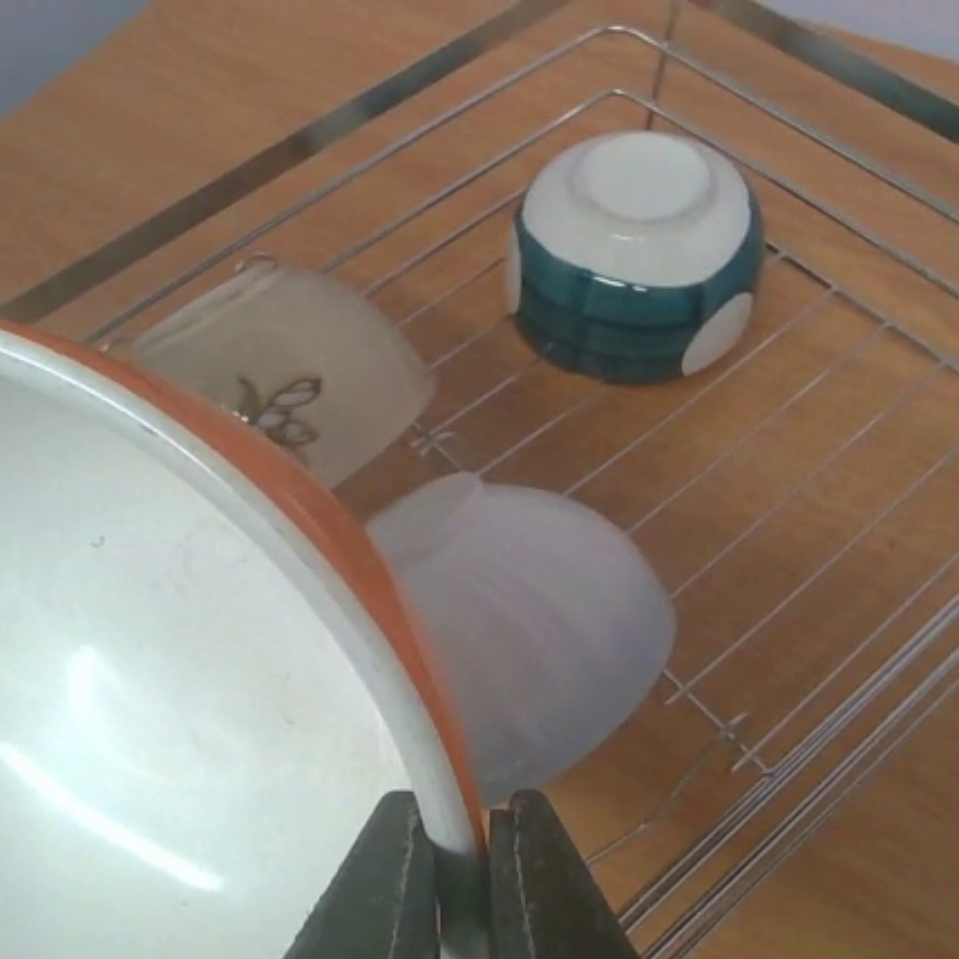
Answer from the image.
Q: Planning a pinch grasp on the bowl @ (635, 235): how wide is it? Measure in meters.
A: 0.101 m
